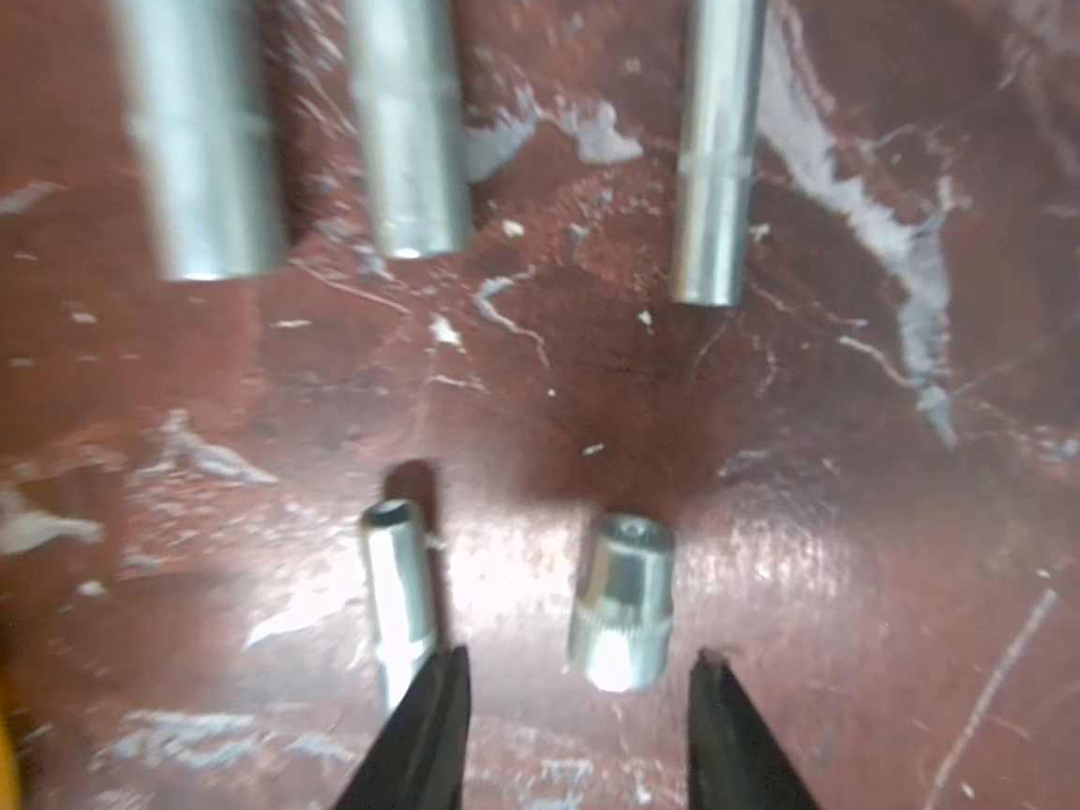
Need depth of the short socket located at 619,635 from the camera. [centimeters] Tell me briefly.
In camera coordinates, the short socket located at 619,635 has a depth of 11.9 centimeters.

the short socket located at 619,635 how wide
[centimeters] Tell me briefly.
The short socket located at 619,635 has a width of 1.8 centimeters.

